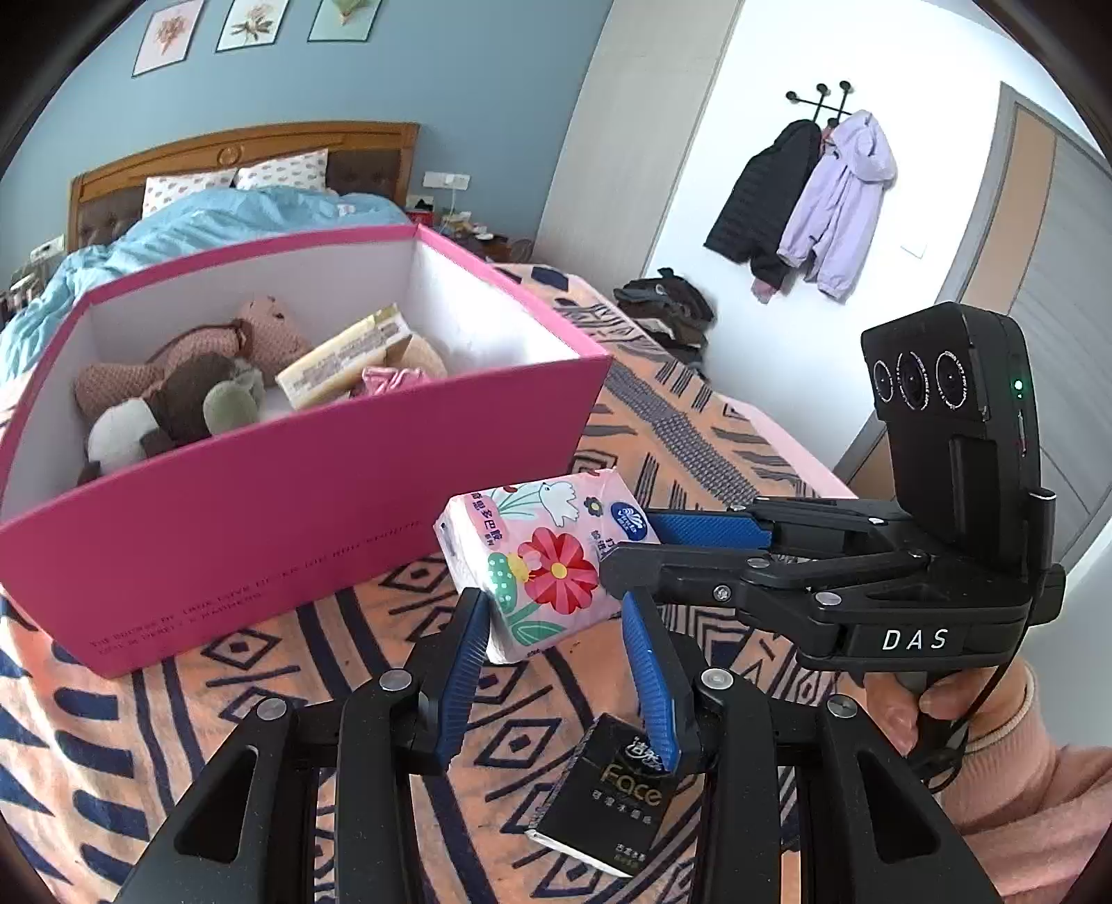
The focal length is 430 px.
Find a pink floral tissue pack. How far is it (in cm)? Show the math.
Position in the image: (530, 544)
Opposite edges: (521, 484), (585, 627)
Span in pixels = sqrt((585 - 521)^2 + (627 - 484)^2) = 157 px
Actual span: about 5.1 cm
Distance = focal length * actual span / span in pixels = 430 * 5.1 / 157 = 14.0 cm
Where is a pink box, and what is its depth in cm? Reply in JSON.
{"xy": [210, 538], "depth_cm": 11.2}
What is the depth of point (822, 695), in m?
0.210
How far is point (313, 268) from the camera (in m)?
0.262
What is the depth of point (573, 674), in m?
0.194
